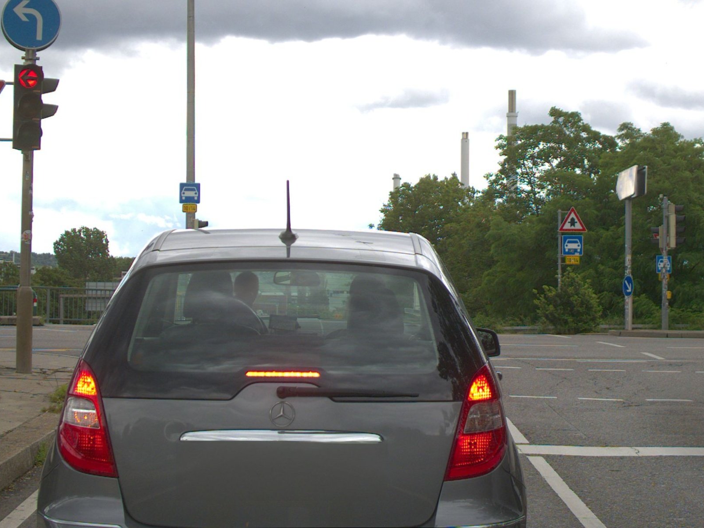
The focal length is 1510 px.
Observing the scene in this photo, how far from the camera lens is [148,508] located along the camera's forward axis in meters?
5.06

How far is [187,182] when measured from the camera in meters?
43.5

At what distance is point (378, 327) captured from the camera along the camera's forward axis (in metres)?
5.12

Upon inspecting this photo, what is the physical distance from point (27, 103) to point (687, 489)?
27.0 feet

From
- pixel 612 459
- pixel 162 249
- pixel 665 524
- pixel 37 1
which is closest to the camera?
pixel 162 249

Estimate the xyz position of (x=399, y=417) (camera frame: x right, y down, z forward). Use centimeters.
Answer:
(16, 51, 507)

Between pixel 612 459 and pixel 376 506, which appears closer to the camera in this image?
pixel 376 506

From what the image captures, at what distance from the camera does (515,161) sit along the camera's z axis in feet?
243

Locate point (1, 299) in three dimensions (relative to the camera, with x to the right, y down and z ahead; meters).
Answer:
(-9.51, 0.95, 41.04)

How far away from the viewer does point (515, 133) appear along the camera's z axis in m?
76.3

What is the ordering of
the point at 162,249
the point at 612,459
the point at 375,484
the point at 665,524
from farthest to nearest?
the point at 612,459 > the point at 665,524 > the point at 162,249 > the point at 375,484

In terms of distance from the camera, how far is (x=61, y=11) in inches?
604

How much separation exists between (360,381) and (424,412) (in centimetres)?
39

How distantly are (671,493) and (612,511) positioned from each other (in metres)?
0.97

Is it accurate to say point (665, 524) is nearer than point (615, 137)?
Yes

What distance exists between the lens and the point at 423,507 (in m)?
5.16

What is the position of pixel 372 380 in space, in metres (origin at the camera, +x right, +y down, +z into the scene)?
(0.07, 0.42, 5.49)

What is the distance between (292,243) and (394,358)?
0.57 m

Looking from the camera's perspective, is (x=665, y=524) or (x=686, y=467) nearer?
(x=665, y=524)

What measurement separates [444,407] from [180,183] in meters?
39.3

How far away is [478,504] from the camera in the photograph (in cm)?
512

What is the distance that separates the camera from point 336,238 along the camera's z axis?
559 cm

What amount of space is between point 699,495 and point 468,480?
4.71 m
